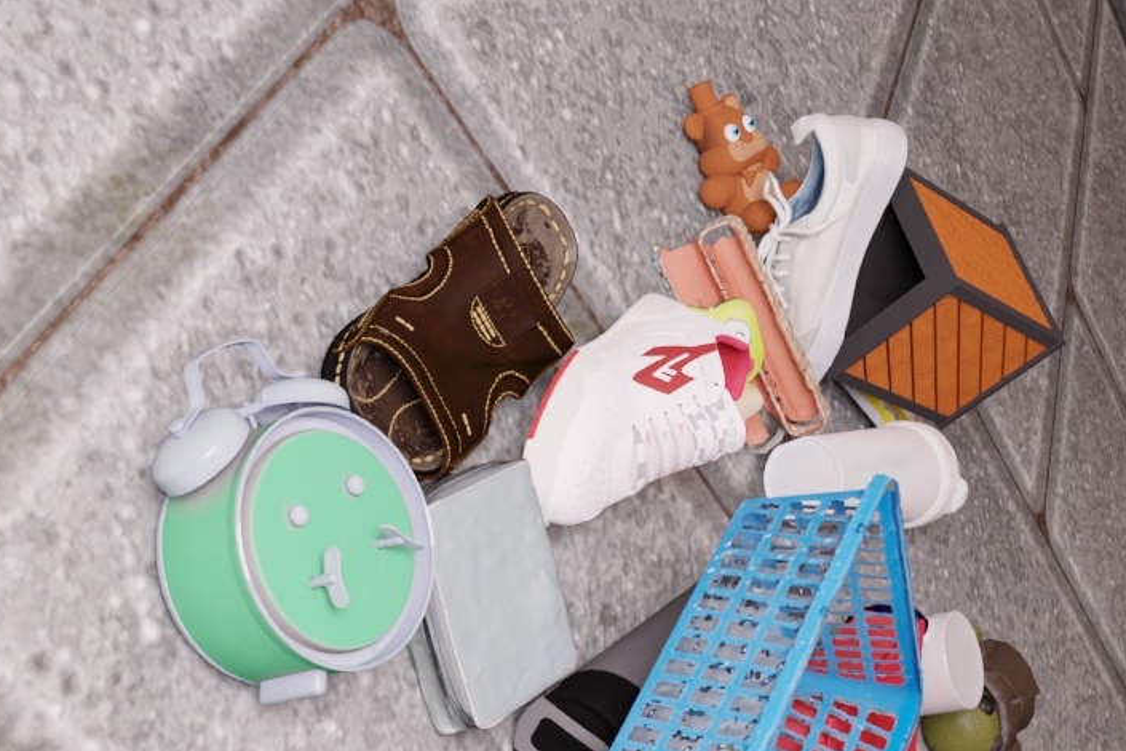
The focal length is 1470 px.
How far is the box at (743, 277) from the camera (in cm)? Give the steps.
Edges: (705, 225), (812, 433)
Physical span across the line of sight ≈ 17.8 cm
Span in pixels = √((812 - 705)² + (433 - 225)²) = 234 px
Depth = focal length · physical span / span in pixels = 1470 · 17.8 / 234 = 111.8 cm
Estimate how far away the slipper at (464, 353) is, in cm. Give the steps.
Edges: (355, 412), (563, 212)
Physical span across the line of sight ≈ 16.5 cm
Span in pixels = √((563 - 355)² + (412 - 212)²) = 289 px
Depth = focal length · physical span / span in pixels = 1470 · 16.5 / 289 = 83.9 cm
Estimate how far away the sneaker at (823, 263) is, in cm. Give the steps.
Edges: (902, 126), (813, 372)
Physical span across the line of sight ≈ 20.5 cm
Span in pixels = √((902 - 813)² + (372 - 126)²) = 262 px
Depth = focal length · physical span / span in pixels = 1470 · 20.5 / 262 = 115.0 cm
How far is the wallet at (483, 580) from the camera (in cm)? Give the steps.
Edges: (448, 475), (508, 717)
Physical span across the line of sight ≈ 13.5 cm
Span in pixels = √((508 - 448)² + (717 - 475)²) = 249 px
Depth = focal length · physical span / span in pixels = 1470 · 13.5 / 249 = 79.7 cm
